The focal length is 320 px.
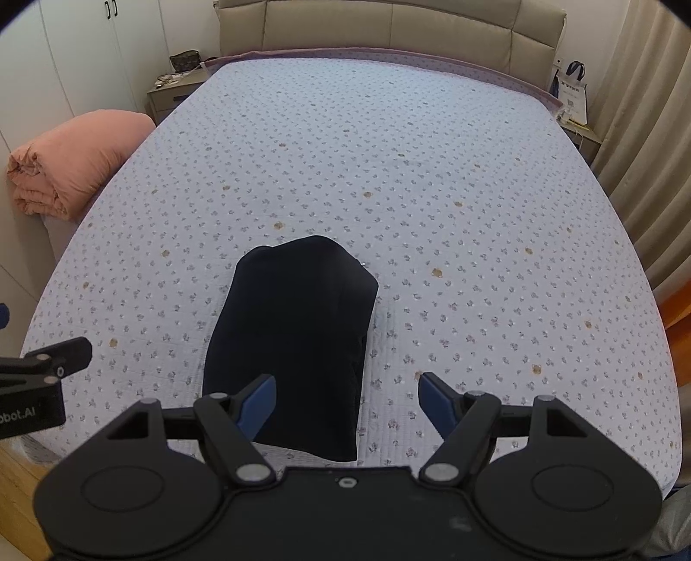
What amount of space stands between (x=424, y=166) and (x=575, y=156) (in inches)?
32.53

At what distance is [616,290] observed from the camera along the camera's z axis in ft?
2.138

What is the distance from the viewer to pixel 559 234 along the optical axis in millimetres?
738

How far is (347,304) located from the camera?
1.903 ft

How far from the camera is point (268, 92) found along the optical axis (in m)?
1.085

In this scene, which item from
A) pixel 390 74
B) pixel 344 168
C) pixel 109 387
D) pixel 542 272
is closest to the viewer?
pixel 109 387

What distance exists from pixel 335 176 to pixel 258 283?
37.4 cm

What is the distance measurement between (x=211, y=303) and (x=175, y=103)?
1.718 meters

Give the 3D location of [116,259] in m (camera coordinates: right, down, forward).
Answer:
(-0.566, -0.097, 0.613)

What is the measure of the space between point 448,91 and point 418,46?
17.79 inches

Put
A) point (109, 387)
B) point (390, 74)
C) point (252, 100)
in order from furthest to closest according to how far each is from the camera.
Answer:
point (390, 74)
point (252, 100)
point (109, 387)

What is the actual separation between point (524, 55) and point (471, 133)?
107.4 centimetres

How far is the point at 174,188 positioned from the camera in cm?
74.3

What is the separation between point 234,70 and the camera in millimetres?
1271

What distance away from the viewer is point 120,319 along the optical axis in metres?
0.535

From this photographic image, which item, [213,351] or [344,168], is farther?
[344,168]

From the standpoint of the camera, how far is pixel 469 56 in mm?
1345

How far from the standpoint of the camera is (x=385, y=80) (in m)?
1.220

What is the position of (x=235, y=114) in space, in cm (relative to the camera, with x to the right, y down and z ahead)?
(-42.6, -67.7, 97.5)

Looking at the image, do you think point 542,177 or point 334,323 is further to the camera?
point 542,177

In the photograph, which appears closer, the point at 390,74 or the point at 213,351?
the point at 213,351

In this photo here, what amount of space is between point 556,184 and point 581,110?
4.684 feet

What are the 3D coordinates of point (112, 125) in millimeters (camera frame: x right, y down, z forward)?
(-967, -703, 878)
